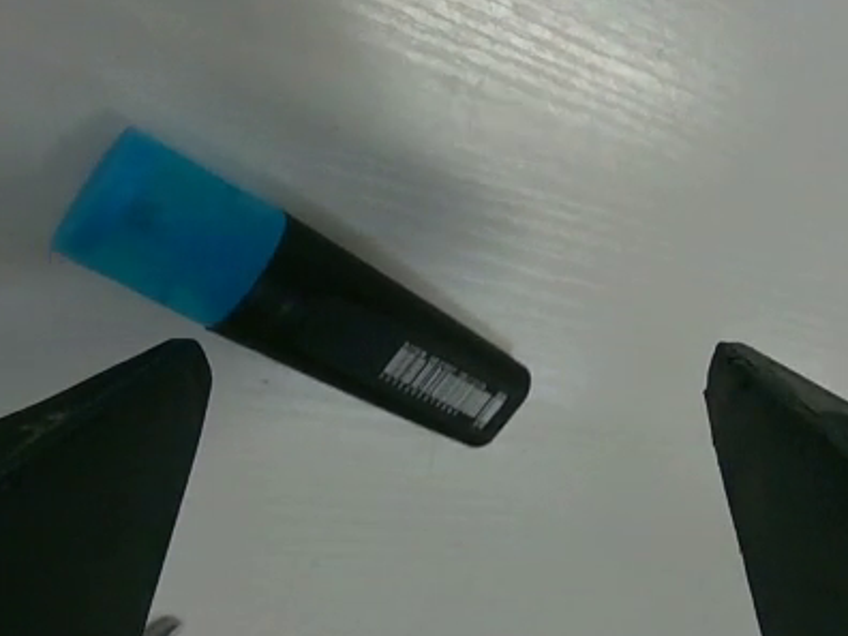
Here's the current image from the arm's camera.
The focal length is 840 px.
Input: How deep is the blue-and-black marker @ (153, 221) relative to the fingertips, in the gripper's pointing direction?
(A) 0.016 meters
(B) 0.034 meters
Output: A
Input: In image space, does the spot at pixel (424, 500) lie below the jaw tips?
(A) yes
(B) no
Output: A
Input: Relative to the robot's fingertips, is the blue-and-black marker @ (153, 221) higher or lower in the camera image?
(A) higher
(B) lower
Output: A
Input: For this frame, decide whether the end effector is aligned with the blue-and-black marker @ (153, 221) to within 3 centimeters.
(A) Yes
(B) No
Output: B
